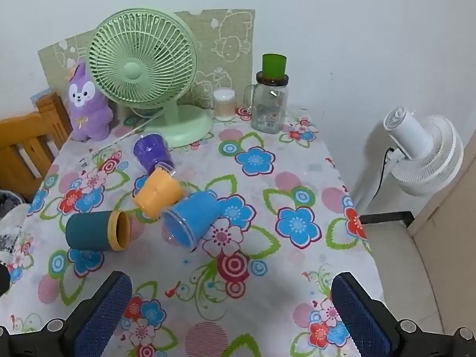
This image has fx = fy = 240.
The orange cup near [162, 190] gets reached by a sideways scan starting at the image centre if the scan goes which way, right or left?
Answer:
Left.
So that the arms' paths don't cross, which object should the right-hand arm in the image handle, the purple plush toy near [90, 113] or the orange cup near [162, 190]?
Answer:
The orange cup.
If you cut the photo in half but wanted to keep the purple plush toy near [90, 113], which half would you keep, left or right?
Answer:
Left.
Would you be wrong to say the green fan near [142, 58] is in neither the centre nor the left of the picture?
Answer:
Yes.
